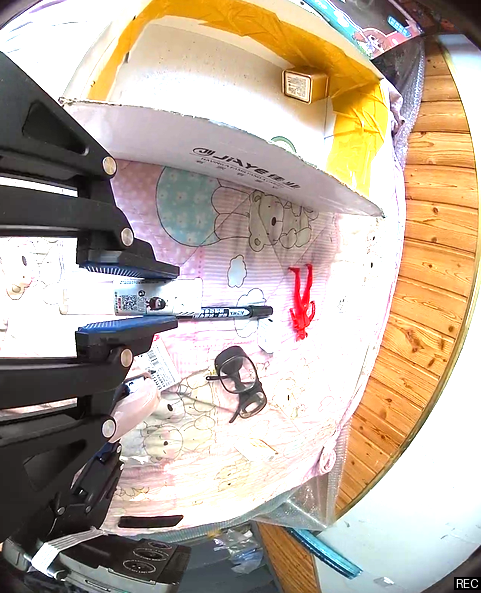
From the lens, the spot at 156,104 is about 18 cm away.
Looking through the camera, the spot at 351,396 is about 56 cm away.
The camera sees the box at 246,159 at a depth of 16 cm.
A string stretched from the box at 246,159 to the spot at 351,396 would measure 64 cm.
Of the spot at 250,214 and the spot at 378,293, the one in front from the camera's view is the spot at 250,214.
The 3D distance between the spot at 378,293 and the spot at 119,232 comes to 54 cm.
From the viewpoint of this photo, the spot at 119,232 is 7 cm away.
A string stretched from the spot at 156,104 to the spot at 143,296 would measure 22 cm.
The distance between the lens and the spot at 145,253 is 9 cm.
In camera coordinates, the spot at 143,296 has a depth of 11 cm.
